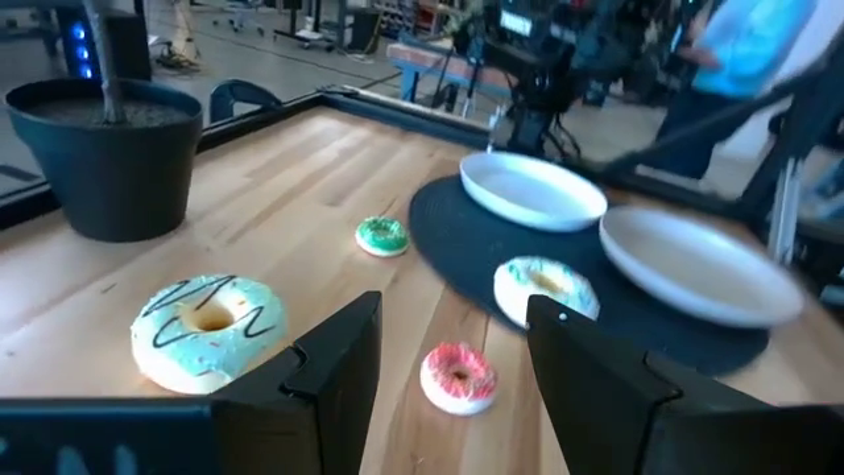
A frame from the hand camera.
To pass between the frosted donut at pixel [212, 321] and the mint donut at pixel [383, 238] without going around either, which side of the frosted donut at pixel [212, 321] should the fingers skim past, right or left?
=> right
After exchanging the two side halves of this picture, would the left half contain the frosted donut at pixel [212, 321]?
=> no
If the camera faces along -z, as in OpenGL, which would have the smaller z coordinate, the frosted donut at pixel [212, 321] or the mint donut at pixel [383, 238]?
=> the mint donut
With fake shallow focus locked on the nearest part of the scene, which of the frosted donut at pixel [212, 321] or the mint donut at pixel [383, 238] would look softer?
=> the mint donut
